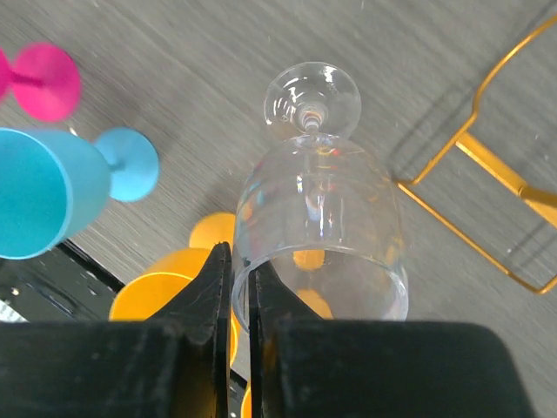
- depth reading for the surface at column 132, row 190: 378 mm.
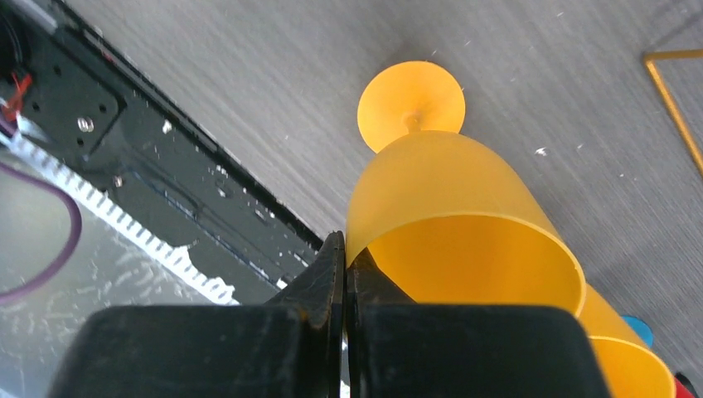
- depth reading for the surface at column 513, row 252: 141 mm.
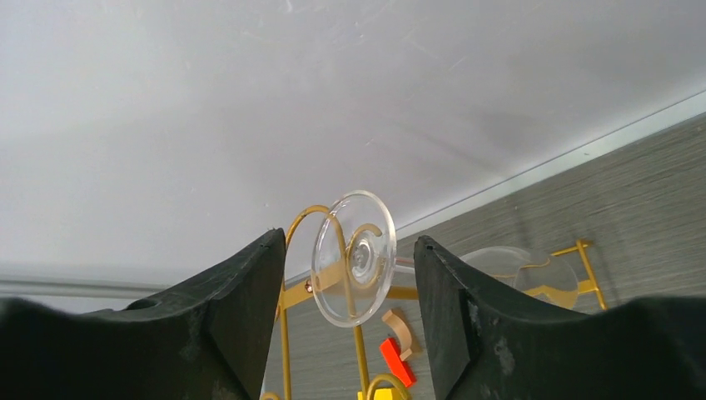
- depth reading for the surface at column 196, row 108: 327 mm.
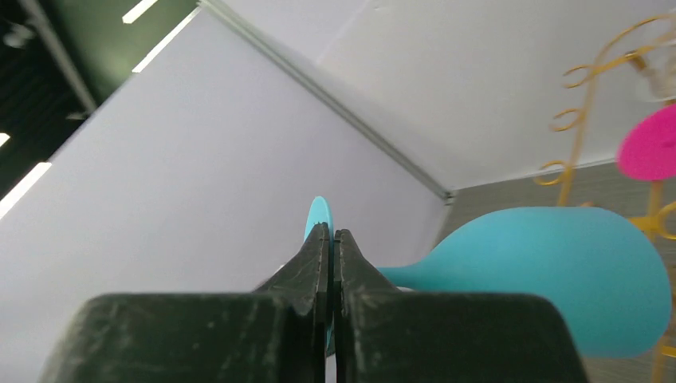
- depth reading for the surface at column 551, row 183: 798 mm.
